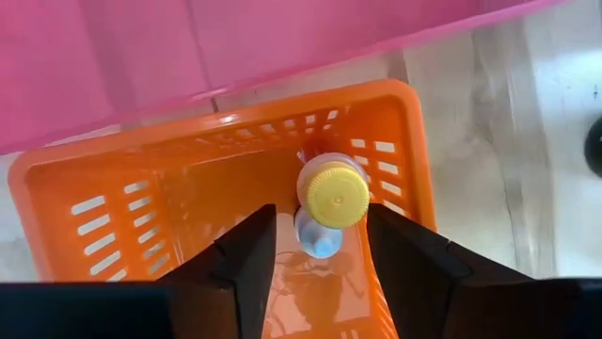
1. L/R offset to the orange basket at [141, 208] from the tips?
0.077 m left
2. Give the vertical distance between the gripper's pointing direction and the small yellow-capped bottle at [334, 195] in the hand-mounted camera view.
0.023 m up
